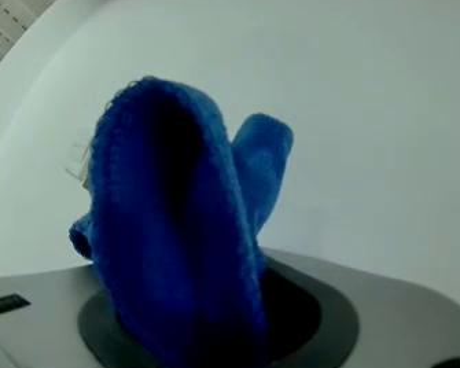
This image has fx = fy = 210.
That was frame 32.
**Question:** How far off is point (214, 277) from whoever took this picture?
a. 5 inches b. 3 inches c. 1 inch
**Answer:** b

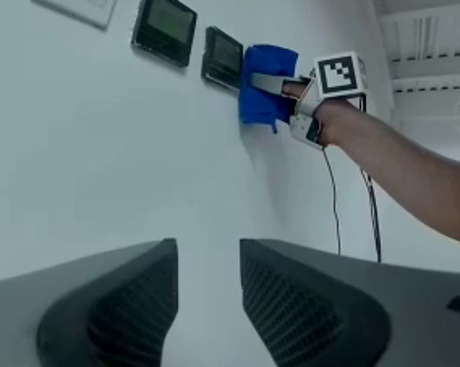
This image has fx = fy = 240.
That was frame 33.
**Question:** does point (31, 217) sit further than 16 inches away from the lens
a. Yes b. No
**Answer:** b

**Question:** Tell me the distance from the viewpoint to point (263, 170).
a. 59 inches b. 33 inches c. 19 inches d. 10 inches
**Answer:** c

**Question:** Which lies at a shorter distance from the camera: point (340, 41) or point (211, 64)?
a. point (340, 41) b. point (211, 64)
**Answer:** b

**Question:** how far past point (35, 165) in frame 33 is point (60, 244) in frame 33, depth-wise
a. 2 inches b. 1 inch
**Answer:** b

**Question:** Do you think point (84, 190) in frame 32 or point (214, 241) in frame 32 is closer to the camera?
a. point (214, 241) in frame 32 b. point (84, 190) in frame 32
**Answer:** a

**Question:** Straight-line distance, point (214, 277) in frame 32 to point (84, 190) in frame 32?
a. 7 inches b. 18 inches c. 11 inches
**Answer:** c

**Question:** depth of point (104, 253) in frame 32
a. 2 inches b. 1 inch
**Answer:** a

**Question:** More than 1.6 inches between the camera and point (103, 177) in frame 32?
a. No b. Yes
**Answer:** b

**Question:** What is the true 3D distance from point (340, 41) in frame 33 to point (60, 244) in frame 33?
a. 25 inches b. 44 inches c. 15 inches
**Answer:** b

